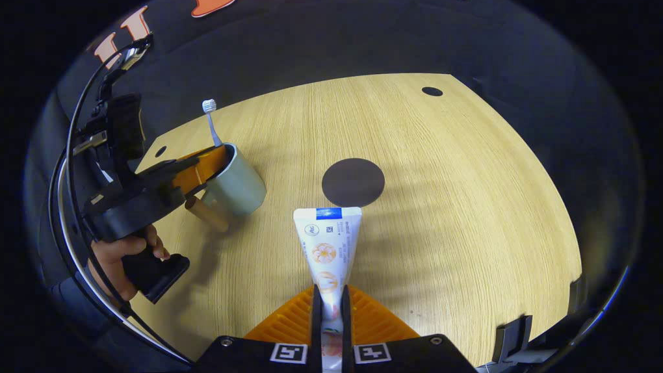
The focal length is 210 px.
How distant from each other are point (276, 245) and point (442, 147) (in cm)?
30.1

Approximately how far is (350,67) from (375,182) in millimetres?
435

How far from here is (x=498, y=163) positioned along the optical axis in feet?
0.888

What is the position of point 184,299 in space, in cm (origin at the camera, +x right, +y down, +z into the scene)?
(-21.5, 18.3, 20.3)

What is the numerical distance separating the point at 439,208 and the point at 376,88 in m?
0.389

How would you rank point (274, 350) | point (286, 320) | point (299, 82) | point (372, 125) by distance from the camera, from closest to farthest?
point (274, 350) → point (286, 320) → point (372, 125) → point (299, 82)

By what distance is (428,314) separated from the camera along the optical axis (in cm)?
16.2

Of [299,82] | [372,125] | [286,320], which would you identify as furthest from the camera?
[299,82]

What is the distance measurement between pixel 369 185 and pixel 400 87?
14.22 inches

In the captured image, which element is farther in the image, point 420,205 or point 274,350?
point 420,205

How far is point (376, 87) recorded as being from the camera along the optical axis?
0.466 meters

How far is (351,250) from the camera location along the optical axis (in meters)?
0.116

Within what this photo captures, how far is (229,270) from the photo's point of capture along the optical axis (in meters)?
0.228

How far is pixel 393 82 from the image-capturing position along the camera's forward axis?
47.5 cm

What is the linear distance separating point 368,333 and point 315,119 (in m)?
0.399

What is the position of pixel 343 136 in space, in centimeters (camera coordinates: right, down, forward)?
(2.1, -9.9, 34.8)

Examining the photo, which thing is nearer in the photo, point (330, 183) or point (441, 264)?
point (441, 264)

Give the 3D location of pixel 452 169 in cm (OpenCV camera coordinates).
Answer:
(18.0, -3.2, 27.2)

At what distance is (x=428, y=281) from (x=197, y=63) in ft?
2.424

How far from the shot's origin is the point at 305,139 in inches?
14.22

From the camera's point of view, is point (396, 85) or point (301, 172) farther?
point (396, 85)

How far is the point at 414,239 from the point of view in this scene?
21.9 centimetres

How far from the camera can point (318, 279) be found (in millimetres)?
115
